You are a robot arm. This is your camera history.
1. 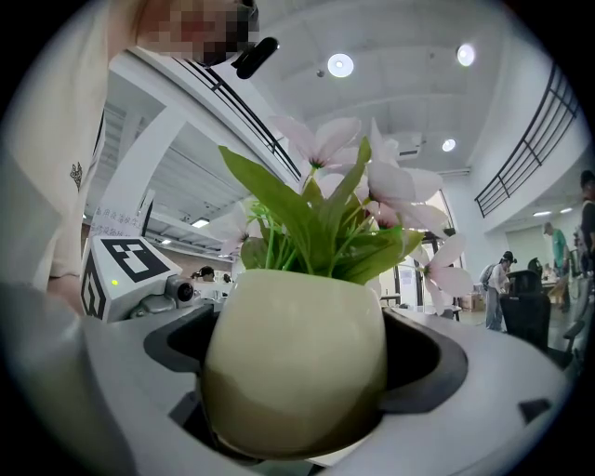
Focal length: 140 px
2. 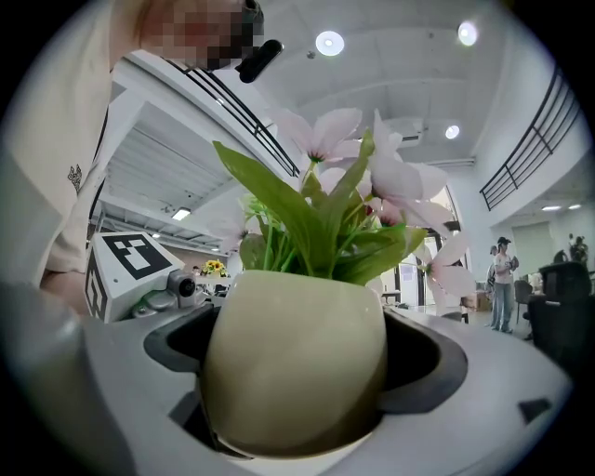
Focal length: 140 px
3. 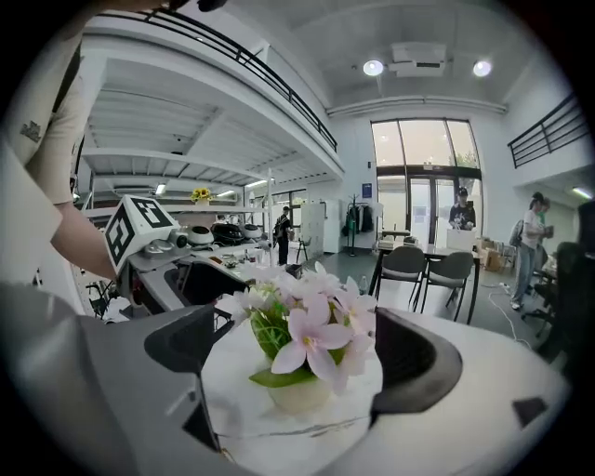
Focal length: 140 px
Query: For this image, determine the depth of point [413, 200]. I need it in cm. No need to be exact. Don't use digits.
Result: Three hundred thirty-nine centimetres.
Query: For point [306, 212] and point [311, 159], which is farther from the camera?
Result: Point [306, 212].
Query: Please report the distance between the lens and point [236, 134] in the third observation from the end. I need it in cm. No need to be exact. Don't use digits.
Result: One hundred twenty-four centimetres.
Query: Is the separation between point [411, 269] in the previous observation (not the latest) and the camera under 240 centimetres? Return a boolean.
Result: False
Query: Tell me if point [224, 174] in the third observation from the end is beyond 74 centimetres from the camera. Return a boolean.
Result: True
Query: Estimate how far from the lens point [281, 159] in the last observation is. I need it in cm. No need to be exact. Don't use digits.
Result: Three hundred twenty-one centimetres.
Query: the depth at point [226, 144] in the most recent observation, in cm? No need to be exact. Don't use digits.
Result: Two hundred thirty-two centimetres.
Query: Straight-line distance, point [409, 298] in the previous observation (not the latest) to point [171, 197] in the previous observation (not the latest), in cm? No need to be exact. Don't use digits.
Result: Six hundred sixty-four centimetres.
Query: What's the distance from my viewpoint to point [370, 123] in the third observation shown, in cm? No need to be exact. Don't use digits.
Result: Three hundred forty-five centimetres.
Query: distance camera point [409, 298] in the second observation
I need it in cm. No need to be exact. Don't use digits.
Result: Three hundred thirty-nine centimetres.
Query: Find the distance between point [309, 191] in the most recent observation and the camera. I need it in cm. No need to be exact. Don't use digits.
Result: Four hundred ninety-three centimetres.
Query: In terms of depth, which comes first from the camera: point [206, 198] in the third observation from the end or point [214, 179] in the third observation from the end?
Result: Point [214, 179] in the third observation from the end.
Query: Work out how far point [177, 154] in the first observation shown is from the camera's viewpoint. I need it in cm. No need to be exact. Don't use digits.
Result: One hundred thirty-one centimetres.
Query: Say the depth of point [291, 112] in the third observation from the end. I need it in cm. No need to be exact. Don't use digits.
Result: Three hundred fifteen centimetres.
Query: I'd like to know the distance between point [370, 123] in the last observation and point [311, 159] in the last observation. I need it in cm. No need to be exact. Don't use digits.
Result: Two hundred eighty-three centimetres.
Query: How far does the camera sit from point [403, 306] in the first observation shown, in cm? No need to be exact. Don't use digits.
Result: One hundred sixty-eight centimetres.
